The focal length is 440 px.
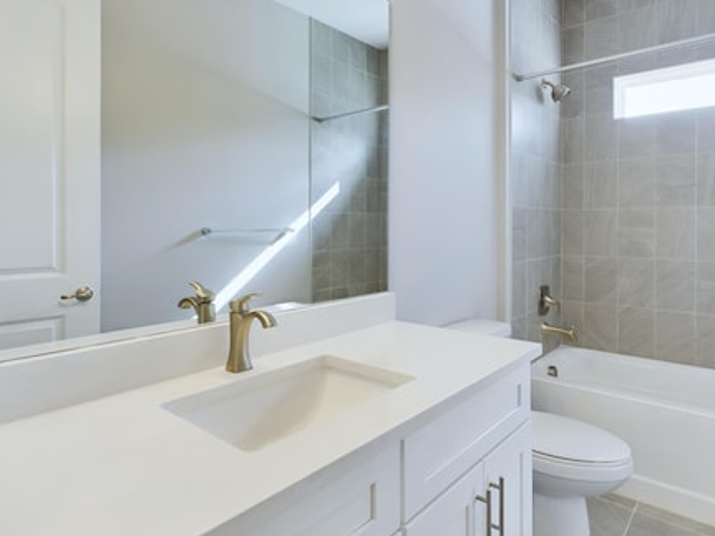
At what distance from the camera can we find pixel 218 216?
1.09 m

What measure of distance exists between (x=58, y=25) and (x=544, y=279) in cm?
242

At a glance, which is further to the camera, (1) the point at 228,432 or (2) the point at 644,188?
(2) the point at 644,188

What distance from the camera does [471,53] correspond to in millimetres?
1930

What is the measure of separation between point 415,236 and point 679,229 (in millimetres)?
1674

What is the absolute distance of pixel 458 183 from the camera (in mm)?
1883

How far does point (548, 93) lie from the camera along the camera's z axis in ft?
8.10

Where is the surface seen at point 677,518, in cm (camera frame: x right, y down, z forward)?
(131, 101, 173)

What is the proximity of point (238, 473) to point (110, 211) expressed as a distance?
60 cm

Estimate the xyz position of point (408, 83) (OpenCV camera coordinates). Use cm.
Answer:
(20, -68, 158)

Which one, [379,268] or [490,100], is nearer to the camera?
[379,268]

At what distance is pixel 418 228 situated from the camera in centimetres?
167

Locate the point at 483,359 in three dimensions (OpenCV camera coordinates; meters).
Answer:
(0.30, 0.21, 1.01)

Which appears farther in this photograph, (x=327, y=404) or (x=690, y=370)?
(x=690, y=370)

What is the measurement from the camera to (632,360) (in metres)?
2.43

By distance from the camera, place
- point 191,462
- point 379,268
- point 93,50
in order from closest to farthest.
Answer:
point 191,462, point 93,50, point 379,268

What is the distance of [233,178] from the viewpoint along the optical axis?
3.68ft

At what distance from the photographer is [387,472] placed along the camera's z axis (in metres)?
0.70

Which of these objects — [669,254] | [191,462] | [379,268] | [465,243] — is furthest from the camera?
[669,254]

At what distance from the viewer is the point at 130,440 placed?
685 mm

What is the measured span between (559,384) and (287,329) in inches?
61.4

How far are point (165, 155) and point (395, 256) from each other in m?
0.83

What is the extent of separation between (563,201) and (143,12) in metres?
2.49
